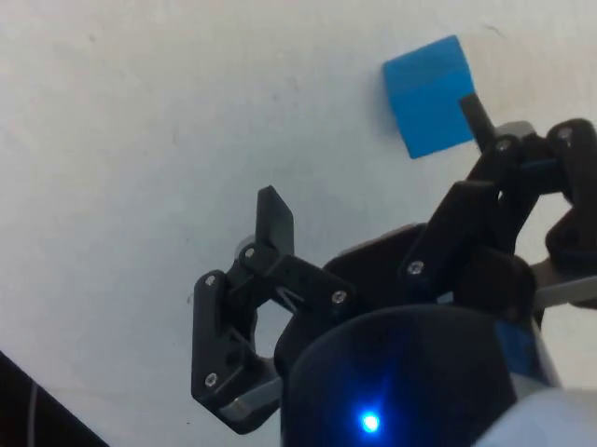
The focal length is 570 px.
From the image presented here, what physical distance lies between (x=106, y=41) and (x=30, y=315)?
1.001 feet

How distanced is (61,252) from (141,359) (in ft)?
0.508

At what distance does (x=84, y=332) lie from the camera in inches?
22.45

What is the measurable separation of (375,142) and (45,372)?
442mm

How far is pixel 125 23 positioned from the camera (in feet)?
1.208

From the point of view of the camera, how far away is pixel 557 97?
15.30 inches

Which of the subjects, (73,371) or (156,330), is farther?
(73,371)

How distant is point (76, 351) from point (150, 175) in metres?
0.250

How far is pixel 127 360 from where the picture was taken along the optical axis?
1.957 ft

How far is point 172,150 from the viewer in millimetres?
428

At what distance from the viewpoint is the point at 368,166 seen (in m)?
0.429

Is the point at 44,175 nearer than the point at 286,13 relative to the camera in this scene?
No

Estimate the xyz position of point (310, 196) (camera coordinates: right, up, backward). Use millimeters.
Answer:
(8, 30, -449)

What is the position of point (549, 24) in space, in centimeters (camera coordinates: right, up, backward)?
(15.6, 13.1, -35.8)

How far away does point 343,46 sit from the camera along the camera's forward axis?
37.1 cm

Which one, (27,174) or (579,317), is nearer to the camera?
(27,174)

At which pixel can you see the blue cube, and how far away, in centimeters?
[428, 96], 33.8 centimeters

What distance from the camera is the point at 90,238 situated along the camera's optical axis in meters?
0.488
